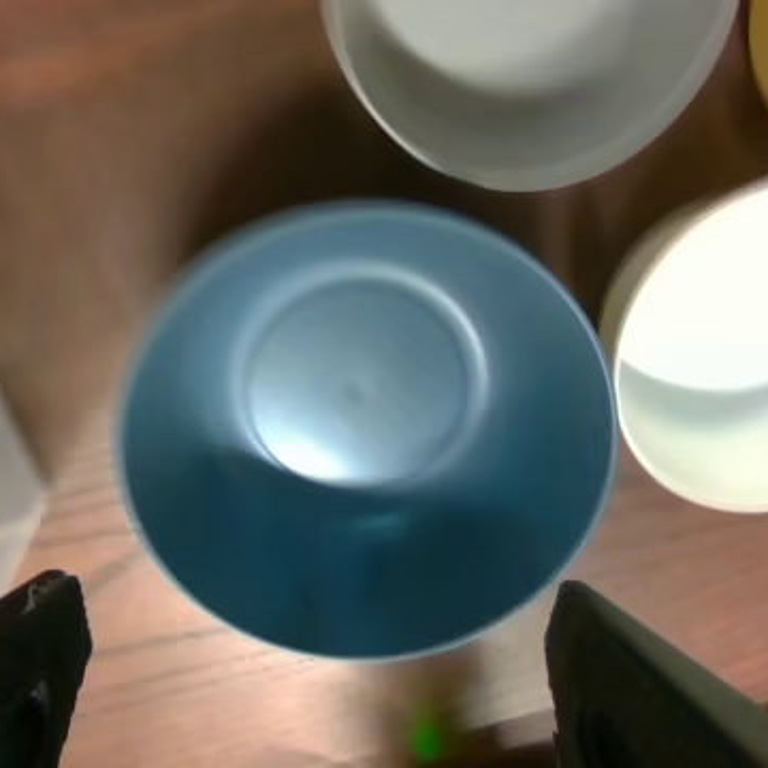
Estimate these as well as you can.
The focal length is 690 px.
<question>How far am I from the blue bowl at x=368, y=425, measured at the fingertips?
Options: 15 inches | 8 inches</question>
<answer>8 inches</answer>
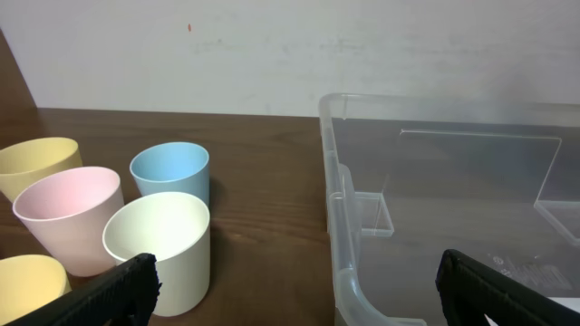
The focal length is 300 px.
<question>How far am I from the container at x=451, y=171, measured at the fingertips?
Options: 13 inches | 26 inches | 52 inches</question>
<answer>13 inches</answer>
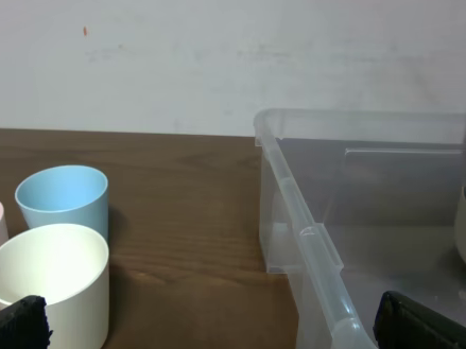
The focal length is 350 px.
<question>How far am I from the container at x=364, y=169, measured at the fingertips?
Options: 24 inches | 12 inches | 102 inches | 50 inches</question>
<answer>12 inches</answer>
